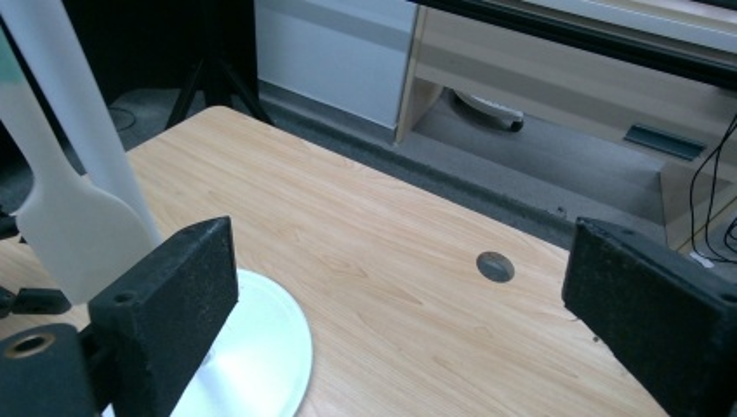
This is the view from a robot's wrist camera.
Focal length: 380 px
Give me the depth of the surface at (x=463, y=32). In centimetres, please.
130.5cm
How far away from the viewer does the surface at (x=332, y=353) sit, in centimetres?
38.0cm
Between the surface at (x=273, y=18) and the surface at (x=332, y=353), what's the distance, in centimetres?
159.6cm
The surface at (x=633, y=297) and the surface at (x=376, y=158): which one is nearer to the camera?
the surface at (x=633, y=297)
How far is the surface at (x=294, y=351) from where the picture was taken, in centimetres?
36.5cm
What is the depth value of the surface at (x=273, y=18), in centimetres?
160.4cm
